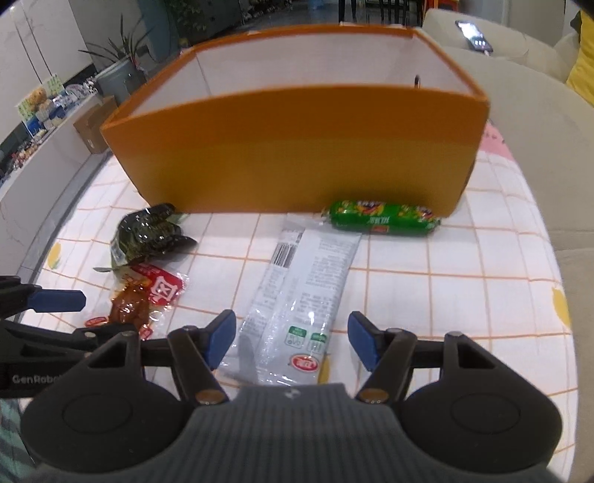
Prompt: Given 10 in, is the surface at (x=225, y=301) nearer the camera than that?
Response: Yes.

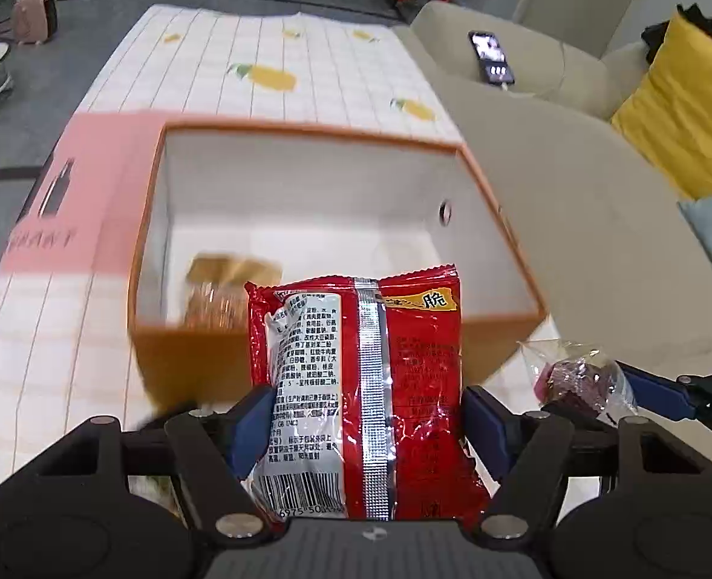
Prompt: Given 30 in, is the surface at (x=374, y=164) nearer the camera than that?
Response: Yes.

